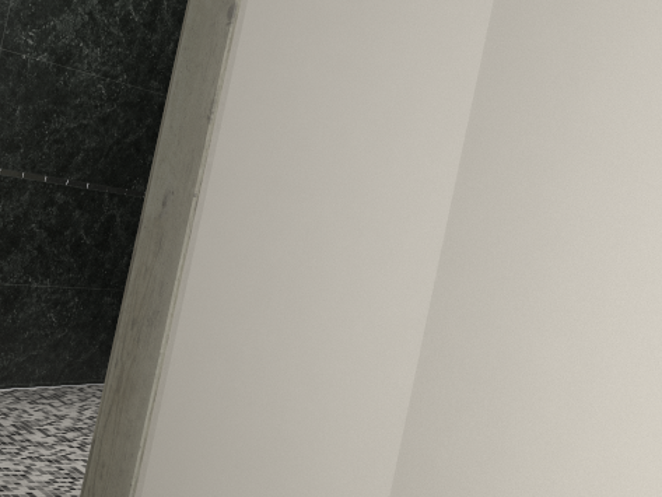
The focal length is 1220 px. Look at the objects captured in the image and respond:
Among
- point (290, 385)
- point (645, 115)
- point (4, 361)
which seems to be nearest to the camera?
point (645, 115)

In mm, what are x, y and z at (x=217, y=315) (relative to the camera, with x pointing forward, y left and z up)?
(3488, 300, -183)

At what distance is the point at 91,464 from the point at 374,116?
1.30 m

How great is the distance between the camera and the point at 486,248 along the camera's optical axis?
307cm

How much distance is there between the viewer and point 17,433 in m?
5.64

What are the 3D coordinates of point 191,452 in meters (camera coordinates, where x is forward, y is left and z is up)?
(3.50, 0.37, -0.56)

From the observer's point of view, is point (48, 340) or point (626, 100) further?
point (48, 340)

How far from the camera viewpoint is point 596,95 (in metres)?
2.91

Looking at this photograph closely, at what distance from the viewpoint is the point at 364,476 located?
323 centimetres

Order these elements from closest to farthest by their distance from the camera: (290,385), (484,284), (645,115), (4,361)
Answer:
(645,115) < (484,284) < (290,385) < (4,361)

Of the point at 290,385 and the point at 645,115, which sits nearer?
the point at 645,115

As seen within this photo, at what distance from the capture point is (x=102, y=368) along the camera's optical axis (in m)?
7.11

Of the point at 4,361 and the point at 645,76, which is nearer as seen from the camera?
the point at 645,76

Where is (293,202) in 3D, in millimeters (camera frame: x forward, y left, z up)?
(3392, 96, 126)

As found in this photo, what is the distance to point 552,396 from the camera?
291cm

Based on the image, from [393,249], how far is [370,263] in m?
0.08

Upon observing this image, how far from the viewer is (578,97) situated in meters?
2.94

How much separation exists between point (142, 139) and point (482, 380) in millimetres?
4272

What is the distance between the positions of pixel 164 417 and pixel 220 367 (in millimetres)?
226

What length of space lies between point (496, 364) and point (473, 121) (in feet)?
2.06

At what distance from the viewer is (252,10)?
350 cm

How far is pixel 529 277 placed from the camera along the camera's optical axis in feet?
9.78

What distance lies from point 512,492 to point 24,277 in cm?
404
